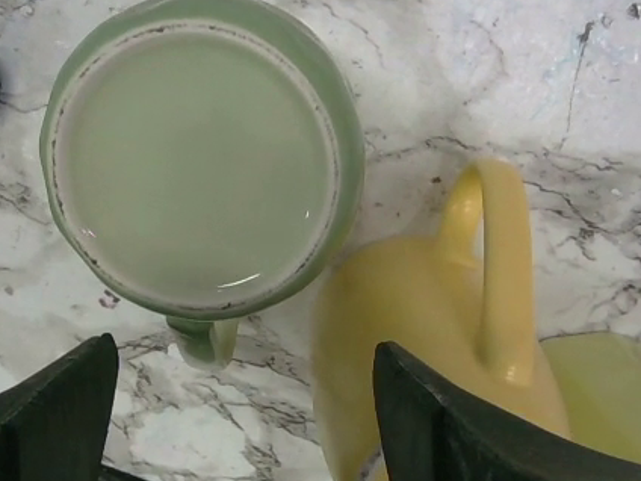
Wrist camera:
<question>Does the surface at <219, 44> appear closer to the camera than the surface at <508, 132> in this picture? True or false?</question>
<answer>True.</answer>
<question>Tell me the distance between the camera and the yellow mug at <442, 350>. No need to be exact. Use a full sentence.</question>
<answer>Seen from the camera, the yellow mug at <442, 350> lies at a depth of 161 mm.</answer>
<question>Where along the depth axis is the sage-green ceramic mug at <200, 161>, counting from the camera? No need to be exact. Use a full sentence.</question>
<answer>The camera sees the sage-green ceramic mug at <200, 161> at a depth of 141 mm.</answer>
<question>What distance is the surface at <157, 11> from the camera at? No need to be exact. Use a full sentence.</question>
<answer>The distance from the camera to the surface at <157, 11> is 132 mm.</answer>
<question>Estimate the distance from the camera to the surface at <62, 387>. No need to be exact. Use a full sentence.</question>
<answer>The z-distance from the camera to the surface at <62, 387> is 107 mm.</answer>
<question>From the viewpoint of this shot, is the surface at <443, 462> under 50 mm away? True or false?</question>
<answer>False.</answer>
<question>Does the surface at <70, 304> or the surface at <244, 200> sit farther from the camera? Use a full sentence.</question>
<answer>Given the surface at <70, 304> and the surface at <244, 200>, the farther one from the lens is the surface at <70, 304>.</answer>
